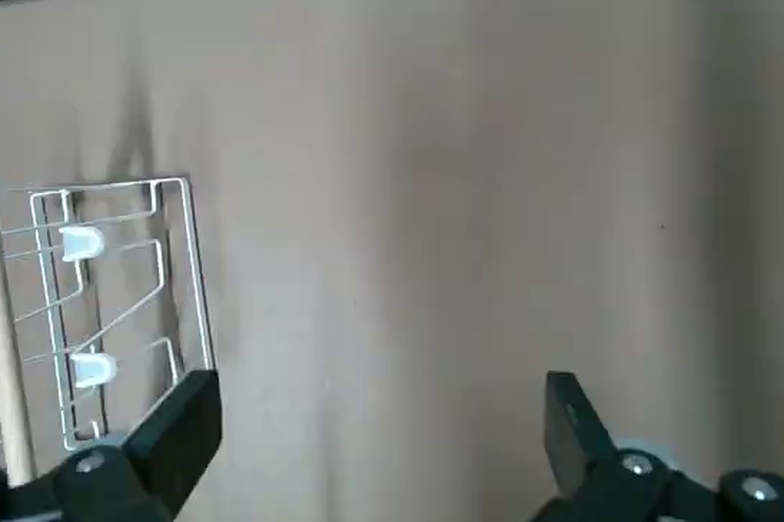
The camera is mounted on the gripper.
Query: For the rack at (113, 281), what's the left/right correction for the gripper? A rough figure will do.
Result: About 0.27 metres to the left, I think.
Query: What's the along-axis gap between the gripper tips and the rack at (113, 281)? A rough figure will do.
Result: 0.33 metres along the approach axis.
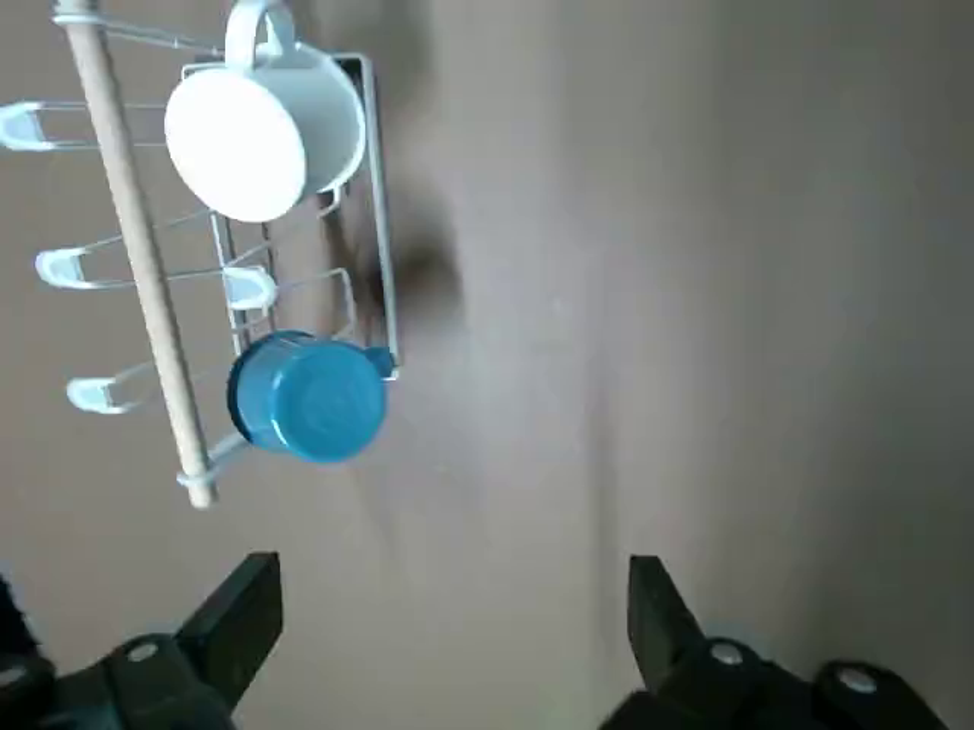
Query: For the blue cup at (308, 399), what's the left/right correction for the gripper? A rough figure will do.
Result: About 0.09 metres to the left, I think.
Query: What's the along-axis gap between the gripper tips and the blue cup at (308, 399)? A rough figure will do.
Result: 0.14 metres along the approach axis.
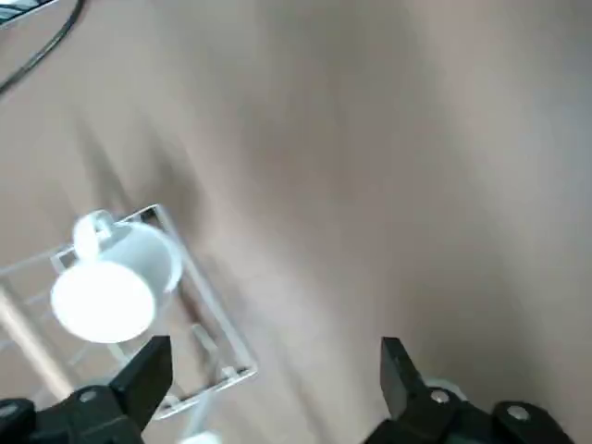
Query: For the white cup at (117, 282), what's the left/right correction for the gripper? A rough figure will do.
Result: About 0.12 metres to the left, I think.
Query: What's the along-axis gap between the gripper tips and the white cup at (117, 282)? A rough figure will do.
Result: 0.09 metres along the approach axis.
